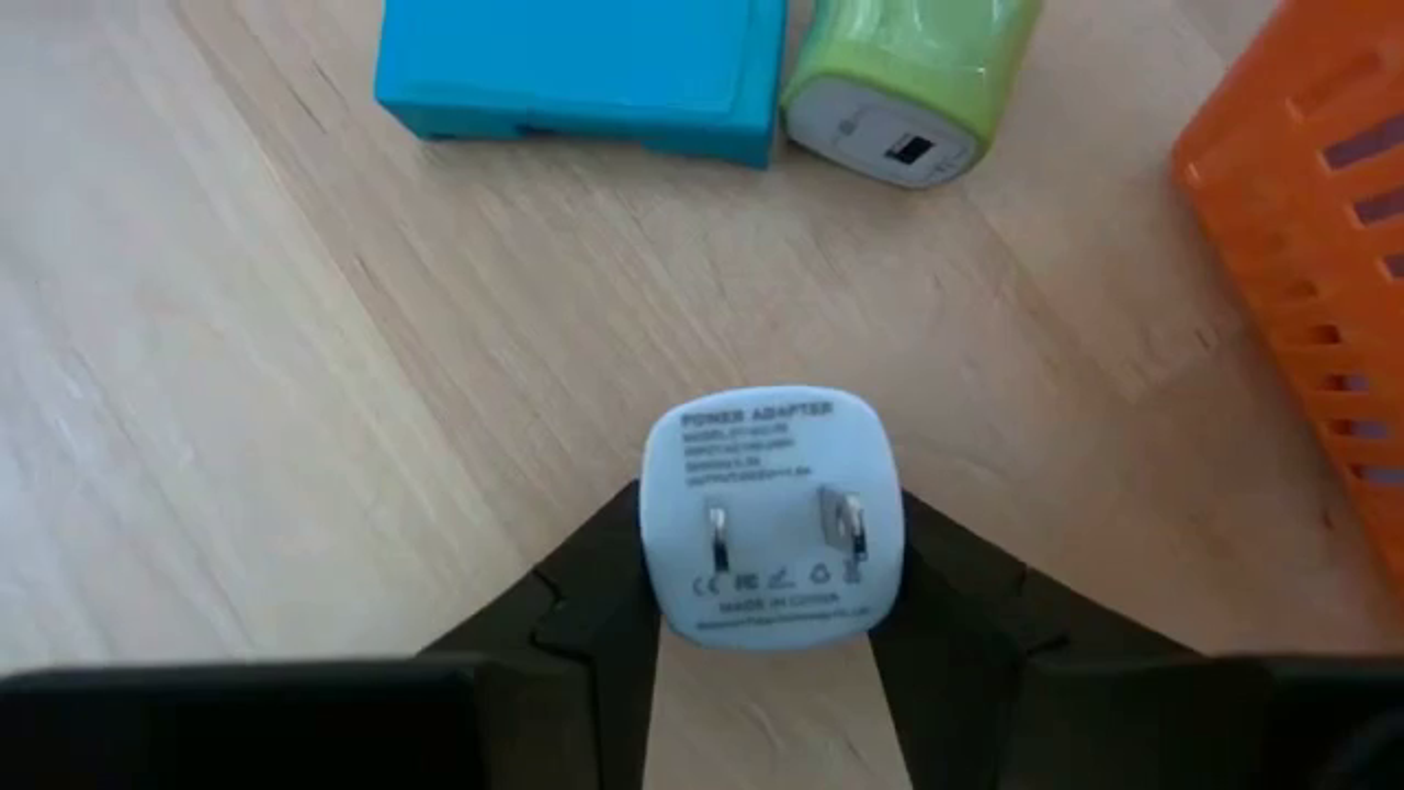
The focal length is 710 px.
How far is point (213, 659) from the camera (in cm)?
12.1
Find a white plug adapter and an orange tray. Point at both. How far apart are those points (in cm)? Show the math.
White plug adapter: pixel (773, 492), depth ≈ 8.1 cm
Orange tray: pixel (1288, 150), depth ≈ 8.6 cm
Offset in the image plane ≈ 7.6 cm
Depth offset = 8.6 - 8.1 = 0.5 cm
Distance = sqrt(offset in the image plane^2 + depth offset^2) = sqrt(7.6^2 + 0.5^2) = 7.6 cm
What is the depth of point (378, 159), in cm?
12.5
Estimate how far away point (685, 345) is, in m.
0.119
